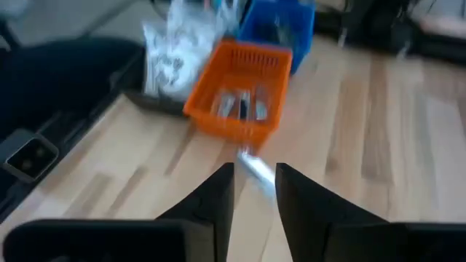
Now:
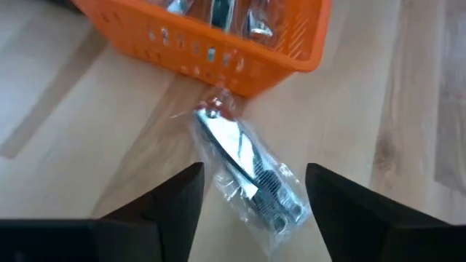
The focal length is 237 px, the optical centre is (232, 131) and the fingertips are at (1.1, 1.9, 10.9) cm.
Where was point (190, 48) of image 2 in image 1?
[231, 130]
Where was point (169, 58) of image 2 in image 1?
[223, 134]
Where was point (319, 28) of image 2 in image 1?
[278, 112]
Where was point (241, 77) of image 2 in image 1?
[252, 138]
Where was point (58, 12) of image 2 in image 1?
[177, 120]
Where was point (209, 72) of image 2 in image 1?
[239, 138]
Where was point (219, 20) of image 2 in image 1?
[243, 115]
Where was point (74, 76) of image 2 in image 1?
[184, 145]
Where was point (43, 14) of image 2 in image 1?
[171, 122]
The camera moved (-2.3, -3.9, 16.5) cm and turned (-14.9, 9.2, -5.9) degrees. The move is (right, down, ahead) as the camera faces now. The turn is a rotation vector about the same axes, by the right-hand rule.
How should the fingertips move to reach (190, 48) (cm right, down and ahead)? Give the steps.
Match in image 1: (231, 130)
Lens distortion: small, but the point shifts too little to triangulate reliably
Estimated depth ≈ 10.2 cm
Right of the camera = (x − centre x) × depth / focal length = (190 − 232) × 10.2 / 237 = -1.8 cm
Down from the camera = (y − centre y) × depth / focal length = (48 − 131) × 10.2 / 237 = -3.6 cm
Offset = (right, down, depth) − fingertips = (-1.8, -3.6, 10.2) − (1.1, 1.9, 10.9) = (-2.9, -5.5, -0.7) cm
If I closed now, would that point be between the fingertips? no
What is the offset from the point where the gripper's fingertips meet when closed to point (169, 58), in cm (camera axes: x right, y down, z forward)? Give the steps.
Match in image 1: (223, 134)
Lens distortion: small
Corrected for the turn = (223, 134) rotated by (14.9, -9.2, 5.9) degrees = (186, 67)
Parallax in x = 186 − 169 = 17 px
Pixels from centre = 186 − 232 = -46 px
Depth = (focal length × move right − pixels from centre × move ahead) / parallax = (237 × (-2.3) − (-46) × 16.5) / 17 = (-545.1 − (-759)) / 17 = 213.9 / 17 = 12.6 cm
Right of the camera = (x − centre x) × depth / focal length = (169 − 232) × 12.6 / 237 = -3.3 cm
Down from the camera = (y − centre y) × depth / focal length = (58 − 131) × 12.6 / 237 = -3.9 cm
Offset = (right, down, depth) − fingertips = (-3.3, -3.9, 12.6) − (1.1, 1.9, 10.9) = (-4.4, -5.8, 1.7) cm
If I closed now, would that point be between the fingertips? no
